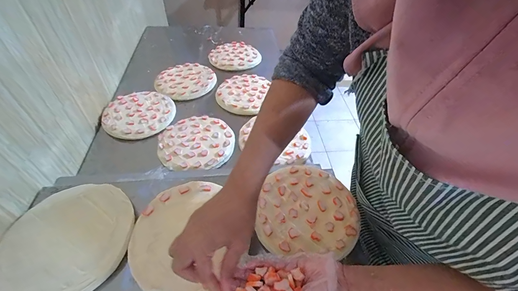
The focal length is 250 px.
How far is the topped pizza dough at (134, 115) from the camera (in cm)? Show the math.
Edges: (101, 121), (176, 110)
Physical span ≈ 22.7 cm
Apparent span = √((176 − 101)² + (121 − 110)²) = 76 px
Depth = focal length × physical span ÷ apparent span = 250 × 22.7 ÷ 76 = 74.7 cm
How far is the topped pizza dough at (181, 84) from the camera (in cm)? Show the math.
Edges: (154, 89), (215, 74)
Physical span ≈ 21.8 cm
Apparent span = √((215 − 154)² + (89 − 74)²) = 63 px
Depth = focal length × physical span ÷ apparent span = 250 × 21.8 ÷ 63 = 86.5 cm
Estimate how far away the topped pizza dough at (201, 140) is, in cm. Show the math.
Edges: (157, 143), (235, 143)
Physical span ≈ 20.8 cm
Apparent span = 235 − 157 = 78 px
Depth = focal length × physical span ÷ apparent span = 250 × 20.8 ÷ 78 = 66.7 cm
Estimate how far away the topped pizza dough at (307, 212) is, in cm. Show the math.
Edges: (255, 217), (360, 218)
Physical span ≈ 19.7 cm
Apparent span = √((360 − 255)² + (218 − 217)²) = 105 px
Depth = focal length × physical span ÷ apparent span = 250 × 19.7 ÷ 105 = 46.9 cm
